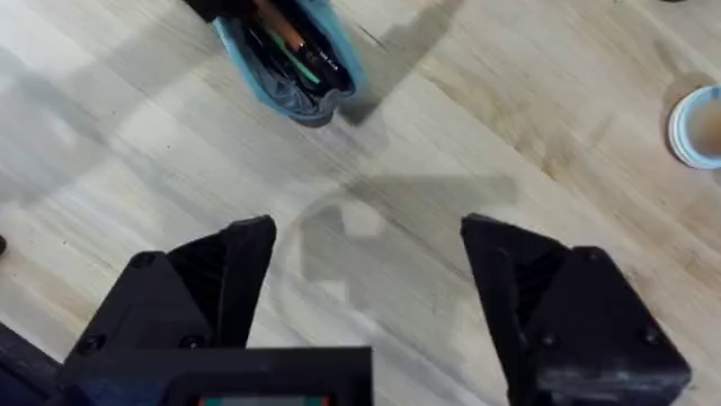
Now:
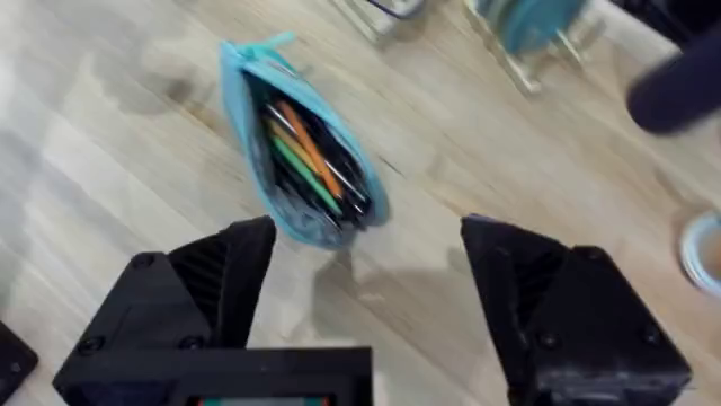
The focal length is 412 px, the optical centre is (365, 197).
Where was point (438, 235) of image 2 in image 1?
[421, 111]
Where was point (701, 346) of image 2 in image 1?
[674, 219]
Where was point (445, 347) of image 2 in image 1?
[426, 225]
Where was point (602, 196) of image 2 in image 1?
[595, 69]
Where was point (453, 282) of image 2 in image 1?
[435, 161]
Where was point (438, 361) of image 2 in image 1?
[419, 238]
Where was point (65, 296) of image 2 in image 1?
[27, 181]
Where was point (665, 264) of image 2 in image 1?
[651, 139]
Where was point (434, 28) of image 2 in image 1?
out of view
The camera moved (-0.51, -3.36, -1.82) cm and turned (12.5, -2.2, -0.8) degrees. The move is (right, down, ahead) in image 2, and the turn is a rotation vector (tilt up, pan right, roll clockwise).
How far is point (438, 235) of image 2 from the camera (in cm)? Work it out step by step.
Same point in image 1: (421, 111)
Lens distortion: small
Corrected for the turn = (421, 111) rotated by (-12.5, 2.2, 0.8) degrees = (436, 203)
Disparity in y = 203 − 235 = -32 px
Pixels from centre = 203 − 197 = 6 px
Depth = (focal length × move down − pixels from centre × move ahead) ÷ disparity = (412 × (-3.36) − 6 × (-1.82)) ÷ (-32) = (-1384.32 − (-10.92)) ÷ (-32) = -1373.4 ÷ (-32) = 42.9 cm
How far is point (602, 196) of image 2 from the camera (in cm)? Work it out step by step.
Same point in image 1: (595, 69)
Lens distortion: small
Corrected for the turn = (595, 69) rotated by (-12.5, 2.2, 0.8) degrees = (607, 164)
Disparity in y = 164 − 196 = -32 px
Pixels from centre = 164 − 197 = -33 px
Depth = (focal length × move down − pixels from centre × move ahead) ÷ disparity = (412 × (-3.36) − (-33) × (-1.82)) ÷ (-32) = (-1384.32 − 60.06) ÷ (-32) = -1444.38 ÷ (-32) = 45.1 cm
